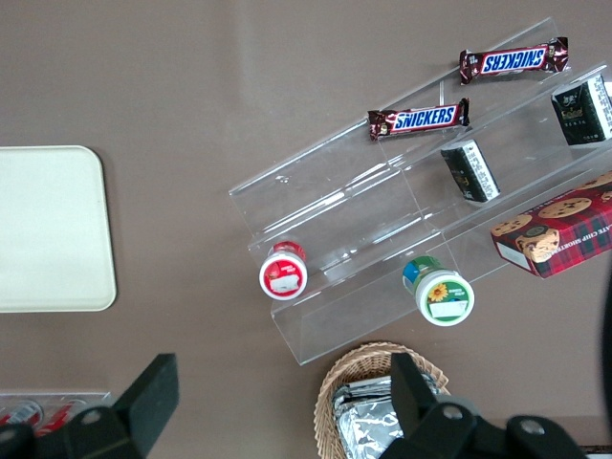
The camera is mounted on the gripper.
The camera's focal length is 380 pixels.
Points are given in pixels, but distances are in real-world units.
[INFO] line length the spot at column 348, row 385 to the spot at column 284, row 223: 26.7 centimetres
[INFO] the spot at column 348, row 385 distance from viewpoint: 58.0 centimetres
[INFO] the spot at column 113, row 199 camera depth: 58.0 centimetres
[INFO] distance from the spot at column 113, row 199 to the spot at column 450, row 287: 49.6 centimetres
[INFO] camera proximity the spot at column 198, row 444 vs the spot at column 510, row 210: the spot at column 510, row 210
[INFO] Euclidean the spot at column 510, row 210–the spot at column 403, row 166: 16.3 centimetres
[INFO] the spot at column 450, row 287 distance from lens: 35.4 centimetres
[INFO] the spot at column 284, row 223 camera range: 58.2 centimetres
